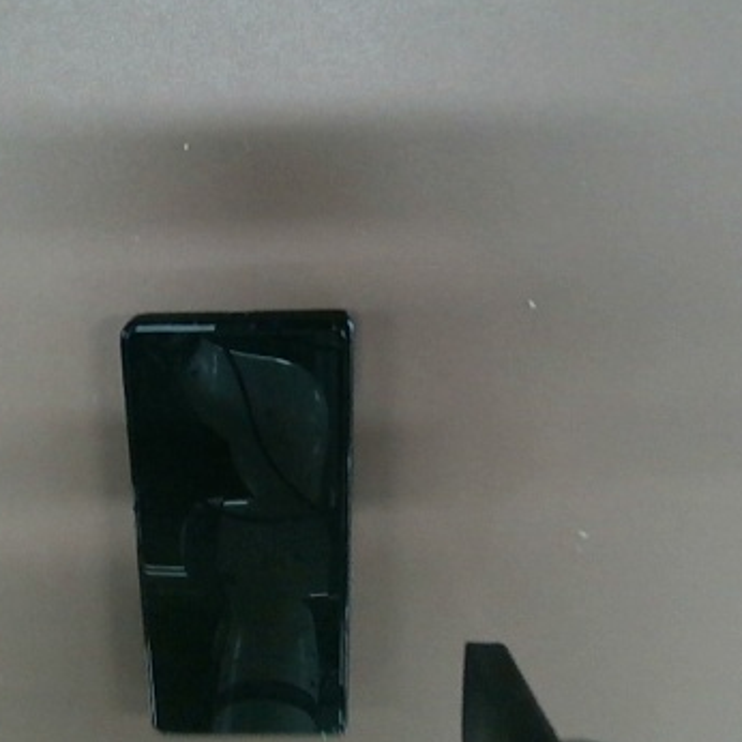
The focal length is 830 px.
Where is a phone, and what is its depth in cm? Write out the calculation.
Location: (241, 520)
Edges: (136, 523), (350, 523)
Span in the image = 350 - 136 = 214 px
Actual span ≈ 7.0 cm
Depth = focal length · actual span / span in the image = 830 · 7.0 / 214 = 27.1 cm
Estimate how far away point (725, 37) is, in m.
0.233
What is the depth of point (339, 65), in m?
0.234
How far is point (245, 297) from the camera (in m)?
0.257
